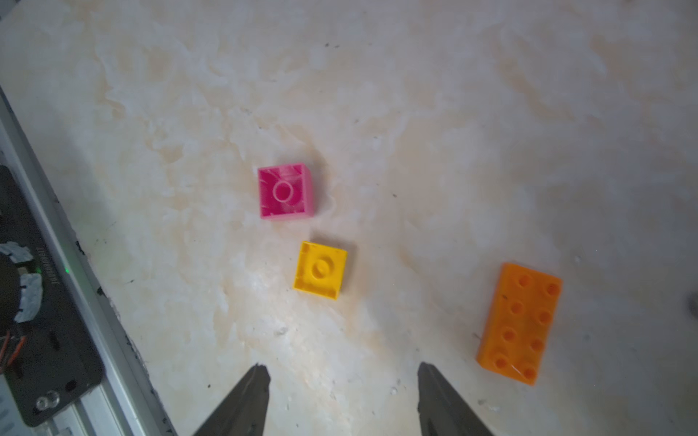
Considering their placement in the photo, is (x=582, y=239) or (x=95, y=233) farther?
(x=95, y=233)

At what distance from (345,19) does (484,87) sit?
10.9cm

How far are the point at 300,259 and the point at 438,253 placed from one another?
0.093 m

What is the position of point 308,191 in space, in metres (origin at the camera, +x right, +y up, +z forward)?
(-0.024, 0.024, 0.165)

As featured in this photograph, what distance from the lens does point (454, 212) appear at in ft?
0.542

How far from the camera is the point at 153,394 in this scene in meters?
0.192

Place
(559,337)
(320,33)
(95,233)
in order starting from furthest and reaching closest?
(95,233), (320,33), (559,337)

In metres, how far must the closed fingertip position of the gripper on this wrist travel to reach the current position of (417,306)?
0.087

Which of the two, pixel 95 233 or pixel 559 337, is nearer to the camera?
pixel 559 337

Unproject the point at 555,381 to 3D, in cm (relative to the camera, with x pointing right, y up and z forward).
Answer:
(13.3, -8.8, 15.3)

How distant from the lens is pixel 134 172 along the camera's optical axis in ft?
0.657

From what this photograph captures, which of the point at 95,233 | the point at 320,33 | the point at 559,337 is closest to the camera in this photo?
the point at 559,337

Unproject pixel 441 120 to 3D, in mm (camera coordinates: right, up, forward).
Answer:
(67, 70, 168)

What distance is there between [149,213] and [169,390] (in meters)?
0.130

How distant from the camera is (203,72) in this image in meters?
0.194

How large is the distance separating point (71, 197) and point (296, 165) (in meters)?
0.207

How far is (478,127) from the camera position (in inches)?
6.49

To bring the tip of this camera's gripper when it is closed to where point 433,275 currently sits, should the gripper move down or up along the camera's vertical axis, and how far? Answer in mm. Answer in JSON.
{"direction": "up", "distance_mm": 22}

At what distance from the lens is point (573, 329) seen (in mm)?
152

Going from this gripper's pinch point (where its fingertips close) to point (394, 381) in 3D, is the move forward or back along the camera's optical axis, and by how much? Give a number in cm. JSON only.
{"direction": "forward", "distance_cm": 7.1}

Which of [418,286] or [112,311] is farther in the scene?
[112,311]

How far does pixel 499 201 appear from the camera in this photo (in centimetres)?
16.1

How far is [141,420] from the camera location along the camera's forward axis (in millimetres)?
187

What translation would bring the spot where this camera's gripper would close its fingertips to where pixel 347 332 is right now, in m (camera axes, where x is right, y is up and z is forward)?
(0.002, -0.016, 0.077)

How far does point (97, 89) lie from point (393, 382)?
0.322 meters

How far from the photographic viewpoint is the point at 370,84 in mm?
176

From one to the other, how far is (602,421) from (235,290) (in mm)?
251
